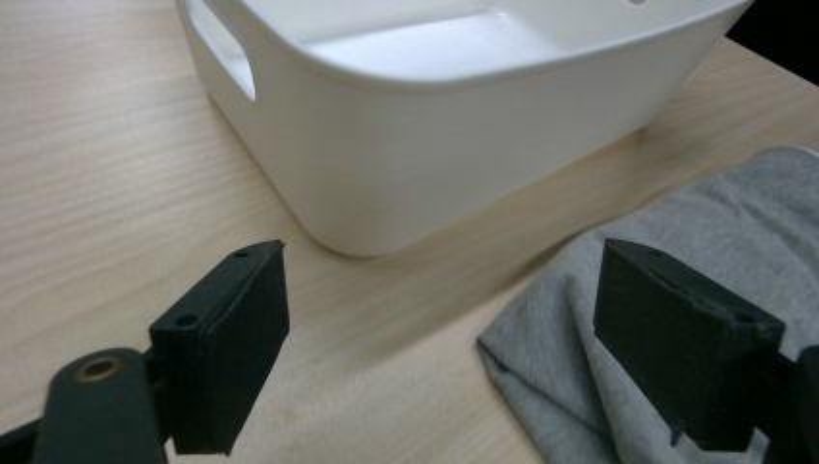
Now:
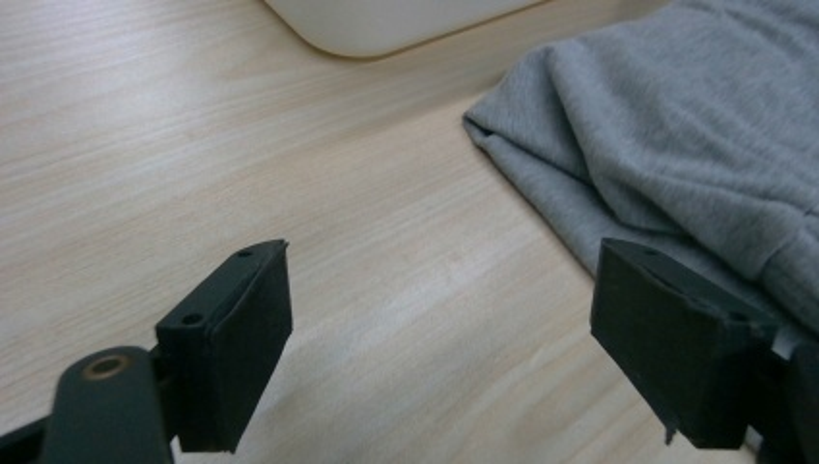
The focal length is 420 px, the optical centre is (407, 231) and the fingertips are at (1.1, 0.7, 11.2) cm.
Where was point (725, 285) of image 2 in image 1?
out of view
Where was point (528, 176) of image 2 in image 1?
[547, 434]
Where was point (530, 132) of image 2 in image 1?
[549, 378]
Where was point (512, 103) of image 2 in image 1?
[531, 339]
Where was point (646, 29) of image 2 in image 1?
[665, 231]
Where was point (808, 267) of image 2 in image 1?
out of view
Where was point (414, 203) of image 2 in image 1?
out of view
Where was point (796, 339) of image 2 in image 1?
out of view
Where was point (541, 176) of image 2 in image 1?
[562, 435]
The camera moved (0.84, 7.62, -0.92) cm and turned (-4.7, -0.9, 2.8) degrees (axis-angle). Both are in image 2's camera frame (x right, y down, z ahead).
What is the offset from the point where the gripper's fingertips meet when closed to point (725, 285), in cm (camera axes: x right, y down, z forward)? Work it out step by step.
Match in image 1: out of view, so can't triangulate
Depth by eye ≈ 13.7 cm
Right of the camera = (x - centre x) × depth / focal length = (725 - 407) × 13.7 / 420 = 10.4 cm
Down from the camera = (y - centre y) × depth / focal length = (285 - 231) × 13.7 / 420 = 1.8 cm
From the fingertips = (right, down, depth) - fingertips = (10.4, 1.8, 13.7) - (1.1, 0.7, 11.2) = (9.3, 1.1, 2.5) cm
Between the fingers? no
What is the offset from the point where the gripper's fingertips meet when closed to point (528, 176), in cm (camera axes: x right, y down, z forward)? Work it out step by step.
Match in image 1: (547, 434)
Lens distortion: small
Without the rotation = (547, 434) rotated by (4.7, 0.9, -2.8) degrees = (558, 387)
Parallax in y = 387 - 176 = 211 px
Pixels from centre = 387 - 231 = 156 px
Depth = (focal length × move down - pixels from centre × move ahead) / parallax = (420 × 7.62 - 156 × (-0.92)) / 211 = (3200.4 - (-143.52)) / 211 = 3343.92 / 211 = 15.8 cm
Right of the camera = (x - centre x) × depth / focal length = (528 - 407) × 15.8 / 420 = 4.6 cm
Down from the camera = (y - centre y) × depth / focal length = (176 - 231) × 15.8 / 420 = -2.1 cm
From the fingertips = (right, down, depth) - fingertips = (4.6, -2.1, 15.8) - (1.1, 0.7, 11.2) = (3.5, -2.8, 4.6) cm
Between the fingers? no
